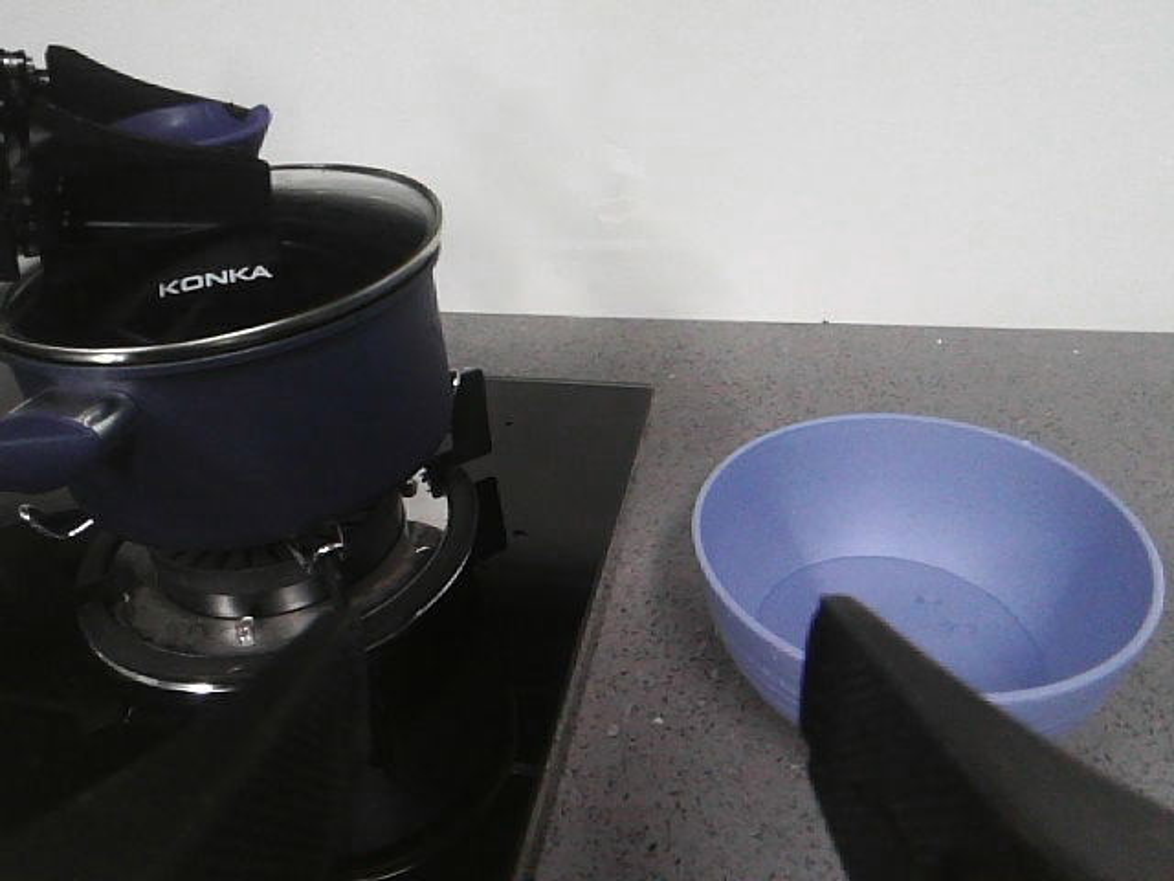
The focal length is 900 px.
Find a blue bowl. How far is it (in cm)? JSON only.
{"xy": [980, 542], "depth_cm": 36.4}
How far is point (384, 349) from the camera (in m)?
0.327
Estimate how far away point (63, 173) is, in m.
0.286
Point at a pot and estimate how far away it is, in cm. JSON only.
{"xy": [233, 390], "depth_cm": 29.6}
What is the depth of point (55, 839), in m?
0.066
